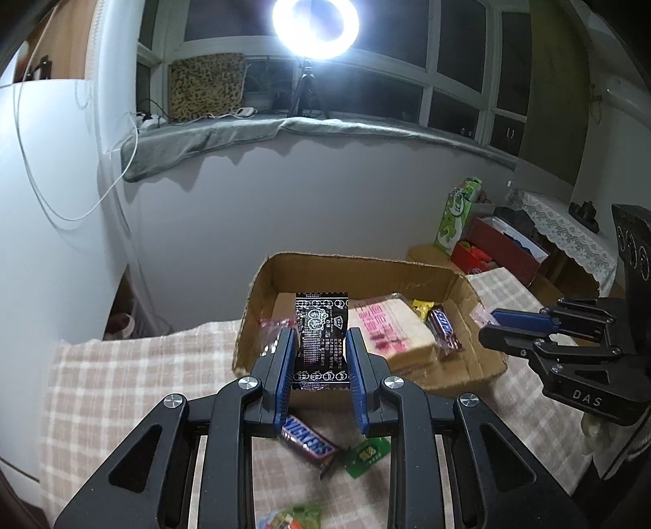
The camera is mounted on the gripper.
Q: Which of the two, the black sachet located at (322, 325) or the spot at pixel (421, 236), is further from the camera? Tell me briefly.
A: The spot at pixel (421, 236) is more distant.
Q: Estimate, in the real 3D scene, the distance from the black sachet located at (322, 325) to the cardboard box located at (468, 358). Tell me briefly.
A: Estimated: 233 millimeters.
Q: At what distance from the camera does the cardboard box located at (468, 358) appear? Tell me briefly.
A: The cardboard box located at (468, 358) sits about 252 millimeters away.
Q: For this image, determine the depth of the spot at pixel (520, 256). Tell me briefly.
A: Its depth is about 663 millimeters.
